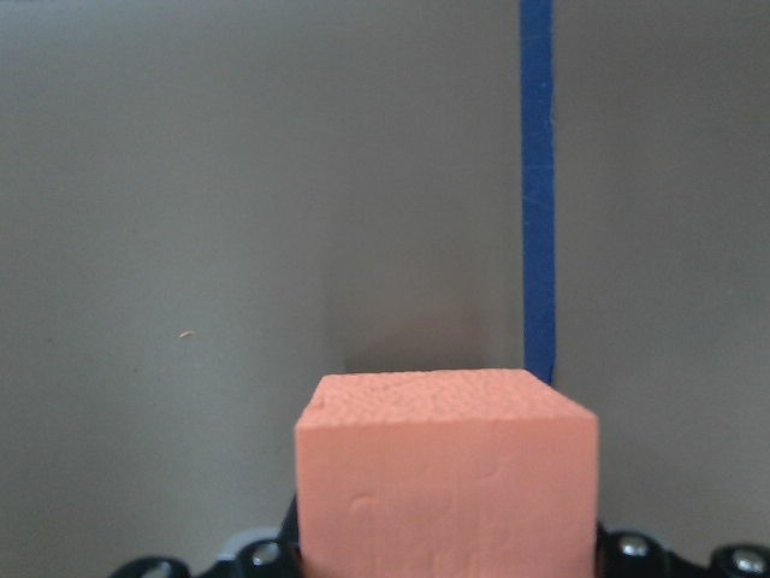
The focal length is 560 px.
At what distance from the camera does the orange block appear?
A: 12.0 cm
B: 7.4 cm
C: 19.4 cm
D: 4.6 cm
Answer:
A
In the wrist camera image, does the gripper need to move up or down to point straight at the orange block?
A: up
B: down
Answer:
A
